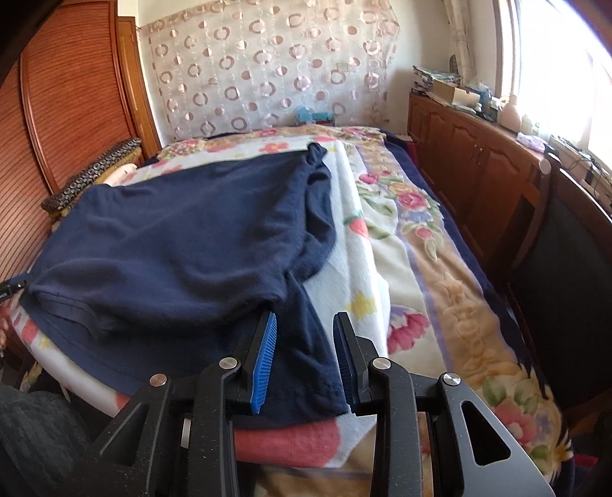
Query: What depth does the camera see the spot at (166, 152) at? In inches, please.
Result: 47.1in
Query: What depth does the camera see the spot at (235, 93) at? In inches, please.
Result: 64.5in
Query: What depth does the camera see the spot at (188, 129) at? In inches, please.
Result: 72.9in
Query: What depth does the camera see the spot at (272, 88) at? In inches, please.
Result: 63.9in
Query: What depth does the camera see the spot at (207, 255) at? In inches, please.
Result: 7.2in
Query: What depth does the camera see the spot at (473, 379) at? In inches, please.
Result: 11.3in
